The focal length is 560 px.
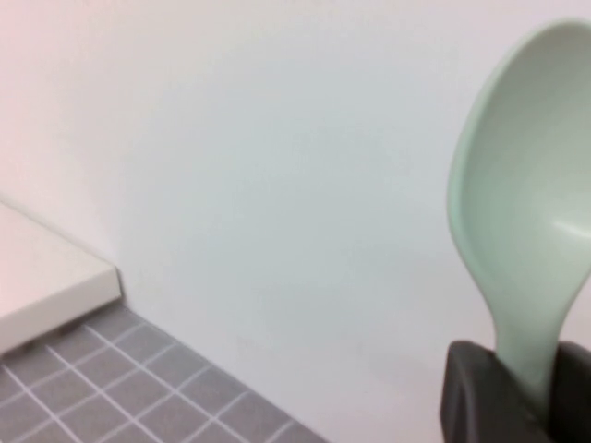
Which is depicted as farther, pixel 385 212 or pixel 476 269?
pixel 385 212

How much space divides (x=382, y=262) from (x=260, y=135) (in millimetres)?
107

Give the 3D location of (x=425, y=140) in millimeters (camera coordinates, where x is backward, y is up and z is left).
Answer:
(-270, 45, -63)

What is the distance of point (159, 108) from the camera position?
1.304 ft

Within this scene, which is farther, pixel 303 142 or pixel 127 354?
pixel 127 354

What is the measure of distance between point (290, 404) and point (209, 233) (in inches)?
5.72

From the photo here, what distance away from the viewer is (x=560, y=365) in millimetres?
109

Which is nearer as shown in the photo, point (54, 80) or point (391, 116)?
point (391, 116)

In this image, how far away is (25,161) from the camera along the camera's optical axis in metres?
0.594

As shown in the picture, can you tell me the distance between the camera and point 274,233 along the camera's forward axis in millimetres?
367

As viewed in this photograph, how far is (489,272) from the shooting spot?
0.385 ft

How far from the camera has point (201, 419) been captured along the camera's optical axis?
0.419 meters

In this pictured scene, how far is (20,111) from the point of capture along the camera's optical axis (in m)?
0.557

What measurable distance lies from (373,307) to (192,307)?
0.631 ft

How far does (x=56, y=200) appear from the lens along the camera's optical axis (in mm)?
576

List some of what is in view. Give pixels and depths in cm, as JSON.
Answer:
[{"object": "spoon", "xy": [532, 212], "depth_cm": 12.0}]

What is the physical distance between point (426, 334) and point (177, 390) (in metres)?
0.222

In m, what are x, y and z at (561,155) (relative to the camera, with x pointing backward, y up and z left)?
(-0.118, 0.016, -0.056)
